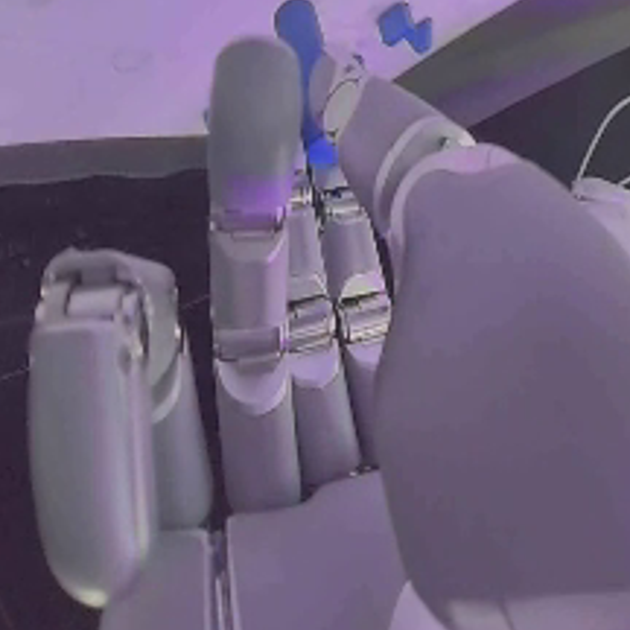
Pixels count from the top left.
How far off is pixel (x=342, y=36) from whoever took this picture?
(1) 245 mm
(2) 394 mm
(1)
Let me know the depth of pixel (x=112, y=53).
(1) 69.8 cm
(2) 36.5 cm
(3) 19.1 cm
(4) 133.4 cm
(3)
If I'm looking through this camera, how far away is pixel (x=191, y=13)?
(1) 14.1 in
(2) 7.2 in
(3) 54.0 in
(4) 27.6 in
(2)
